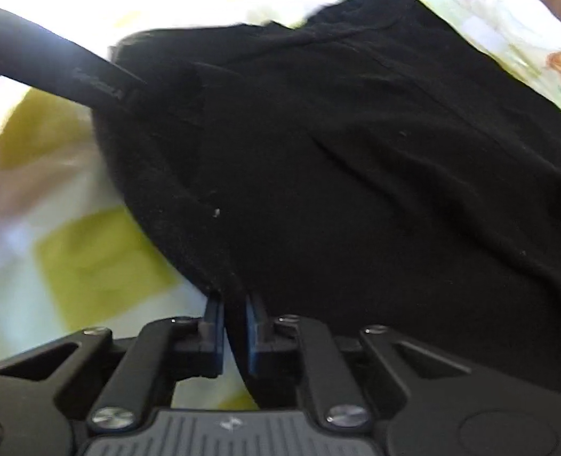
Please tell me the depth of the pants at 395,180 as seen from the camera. 20.0 centimetres.
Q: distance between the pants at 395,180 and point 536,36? 74.9 centimetres.
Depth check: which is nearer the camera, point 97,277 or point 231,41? Point 97,277.
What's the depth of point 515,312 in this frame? 17.3 centimetres.
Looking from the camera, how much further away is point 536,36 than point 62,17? 35.8 centimetres.
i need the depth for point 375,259 17.7 centimetres.
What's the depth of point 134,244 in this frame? 16.0 centimetres.
